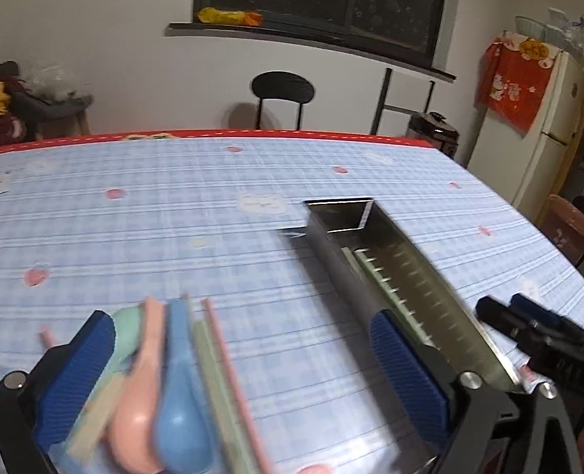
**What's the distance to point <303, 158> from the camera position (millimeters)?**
Estimated at 542 mm.

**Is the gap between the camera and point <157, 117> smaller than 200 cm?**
yes

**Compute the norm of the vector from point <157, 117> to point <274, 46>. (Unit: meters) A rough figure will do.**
Straight line: 0.57 m.

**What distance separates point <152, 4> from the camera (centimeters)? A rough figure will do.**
87 cm from the camera.

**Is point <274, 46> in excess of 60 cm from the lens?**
yes

